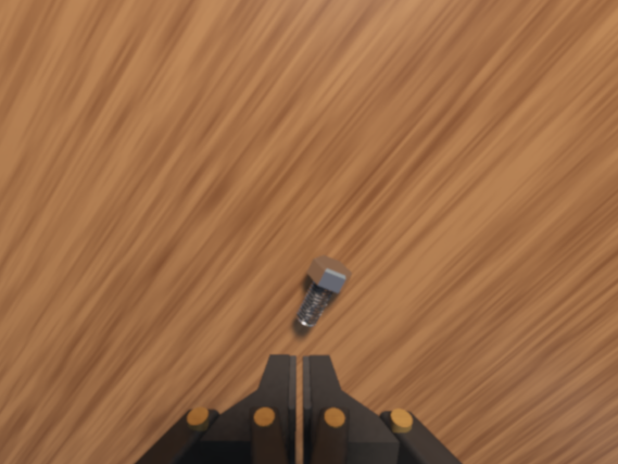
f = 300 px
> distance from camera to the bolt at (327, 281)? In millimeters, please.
141mm
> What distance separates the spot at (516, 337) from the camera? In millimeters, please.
179mm
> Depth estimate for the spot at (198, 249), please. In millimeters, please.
153mm
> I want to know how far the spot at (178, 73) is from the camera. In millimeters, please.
127mm
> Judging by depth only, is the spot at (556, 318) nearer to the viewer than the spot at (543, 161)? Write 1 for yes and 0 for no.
0
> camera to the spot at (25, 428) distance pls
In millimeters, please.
185mm
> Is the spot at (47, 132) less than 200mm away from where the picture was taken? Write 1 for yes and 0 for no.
1
